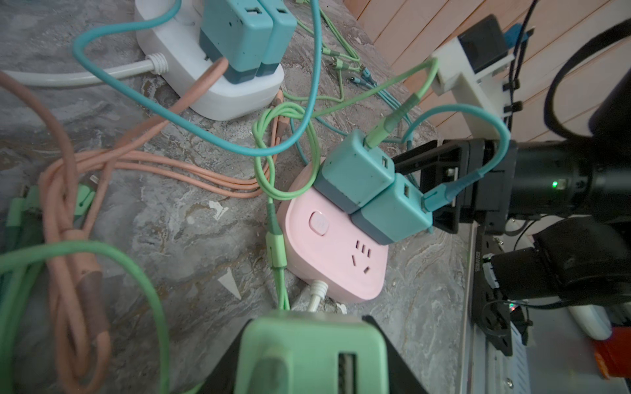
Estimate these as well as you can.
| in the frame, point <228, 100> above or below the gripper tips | above |
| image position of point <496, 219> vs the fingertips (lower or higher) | higher |
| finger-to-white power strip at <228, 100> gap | 6.1 inches |
